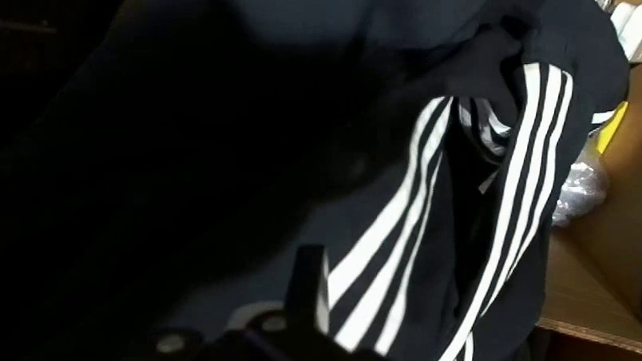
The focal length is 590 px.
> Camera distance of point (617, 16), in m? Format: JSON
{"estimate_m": 0.523}
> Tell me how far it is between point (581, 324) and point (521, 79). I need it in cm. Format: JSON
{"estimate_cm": 18.5}
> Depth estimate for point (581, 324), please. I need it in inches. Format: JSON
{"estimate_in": 15.8}
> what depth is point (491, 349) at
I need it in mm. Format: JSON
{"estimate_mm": 346}
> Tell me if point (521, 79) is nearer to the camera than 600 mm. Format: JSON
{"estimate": true}
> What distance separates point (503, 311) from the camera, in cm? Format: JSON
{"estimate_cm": 35.4}
